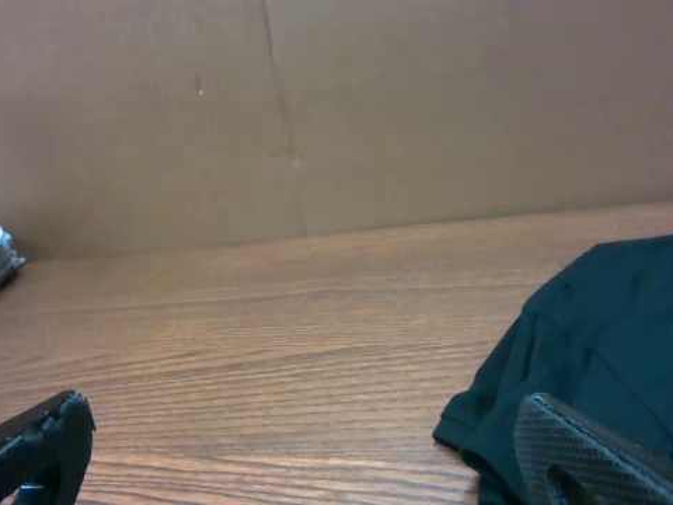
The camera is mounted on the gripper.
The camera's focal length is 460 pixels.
How far should you strafe to line up with the black garment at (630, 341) (inches)?
9.0 in to the right.
